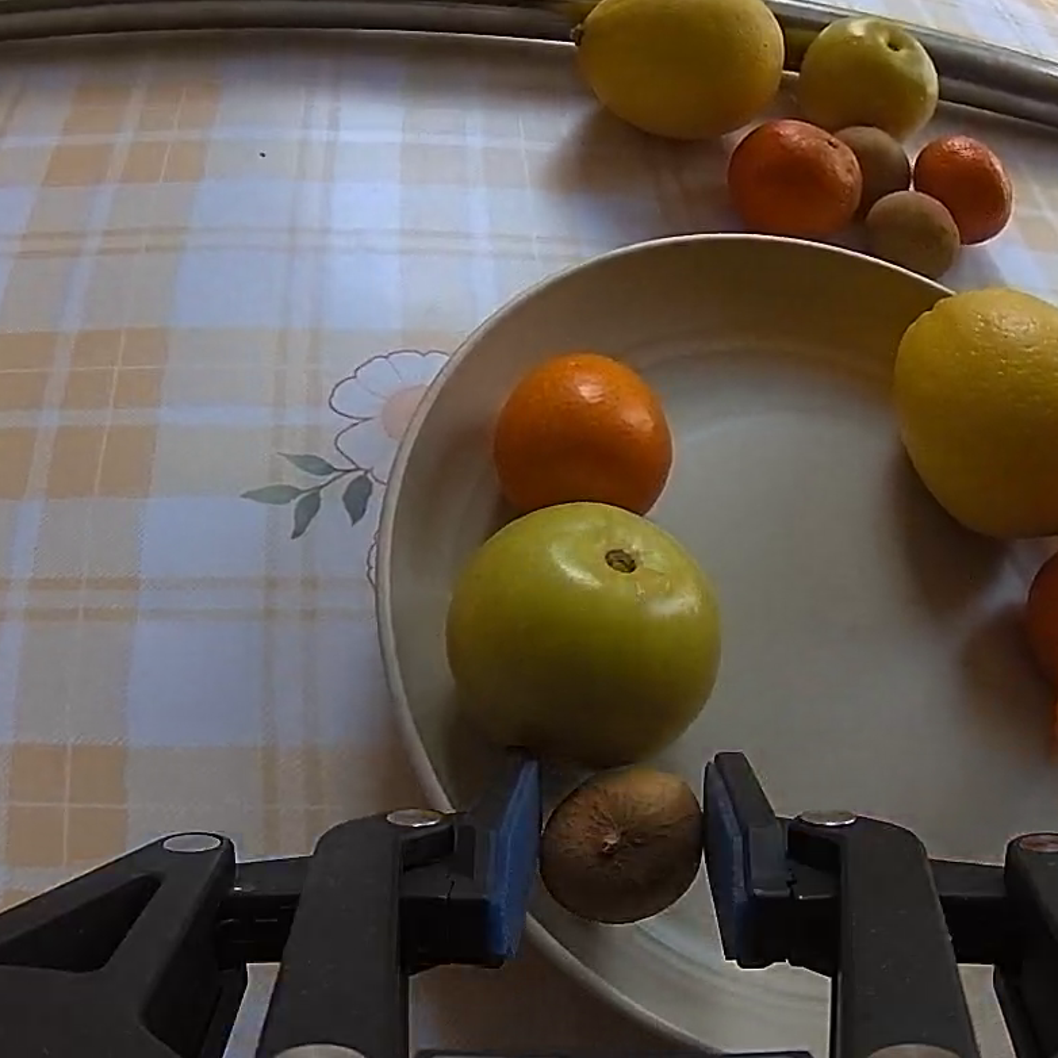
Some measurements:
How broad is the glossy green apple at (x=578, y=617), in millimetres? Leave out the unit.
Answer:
45
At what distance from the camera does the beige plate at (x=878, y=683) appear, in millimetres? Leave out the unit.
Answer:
215
